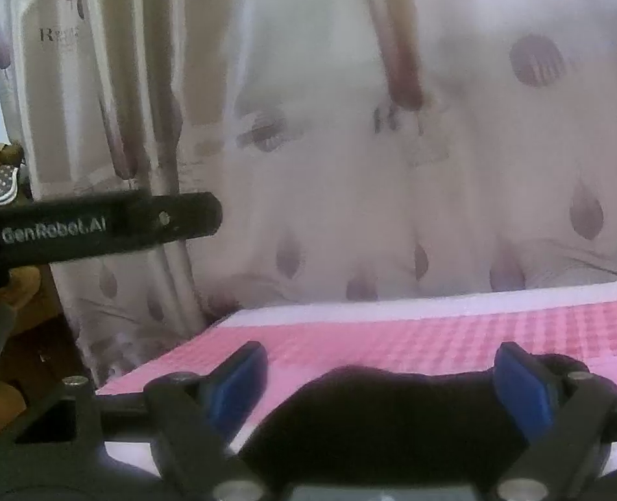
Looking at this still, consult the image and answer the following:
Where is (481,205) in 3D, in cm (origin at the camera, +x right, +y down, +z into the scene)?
(25.5, -6.7, 68.3)

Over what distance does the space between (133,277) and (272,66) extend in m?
0.59

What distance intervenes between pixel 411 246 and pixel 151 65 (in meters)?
0.59

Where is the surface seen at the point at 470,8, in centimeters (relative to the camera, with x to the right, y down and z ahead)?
(22.7, -35.4, 61.3)

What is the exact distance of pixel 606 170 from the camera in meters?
0.58

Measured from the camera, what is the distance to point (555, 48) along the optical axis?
1.874 ft

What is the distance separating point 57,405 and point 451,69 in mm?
689

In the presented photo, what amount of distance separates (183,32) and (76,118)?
1.487ft

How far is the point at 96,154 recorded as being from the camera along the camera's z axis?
3.457 feet

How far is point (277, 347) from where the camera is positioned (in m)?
0.70

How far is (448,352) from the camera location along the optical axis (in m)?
0.54

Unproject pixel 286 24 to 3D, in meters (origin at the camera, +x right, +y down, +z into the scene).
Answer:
(-0.047, -0.387, 0.770)

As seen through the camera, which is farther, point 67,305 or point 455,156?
point 67,305

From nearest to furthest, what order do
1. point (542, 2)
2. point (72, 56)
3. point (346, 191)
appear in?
1. point (542, 2)
2. point (346, 191)
3. point (72, 56)

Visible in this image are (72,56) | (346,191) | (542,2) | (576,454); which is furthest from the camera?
(72,56)

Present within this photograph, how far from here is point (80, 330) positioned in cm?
109.1

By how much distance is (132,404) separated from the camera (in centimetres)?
8.5

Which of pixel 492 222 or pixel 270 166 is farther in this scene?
pixel 270 166

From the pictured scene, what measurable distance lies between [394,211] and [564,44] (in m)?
0.37

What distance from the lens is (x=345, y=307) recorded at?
2.674ft

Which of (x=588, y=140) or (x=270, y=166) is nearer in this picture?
(x=588, y=140)

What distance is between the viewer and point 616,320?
1.573 ft

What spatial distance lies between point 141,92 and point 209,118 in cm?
15.9
